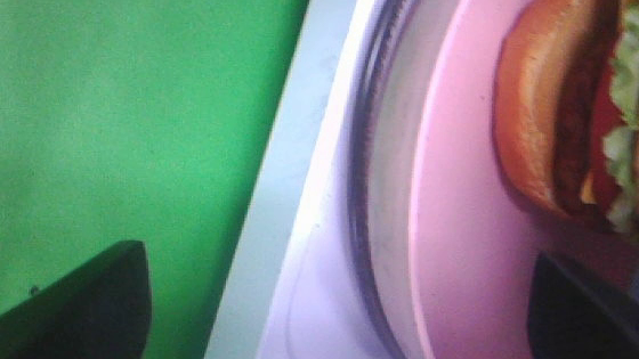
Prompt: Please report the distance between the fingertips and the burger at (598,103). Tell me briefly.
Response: Distance from the claw tips to the burger at (598,103) is estimated at 12 centimetres.

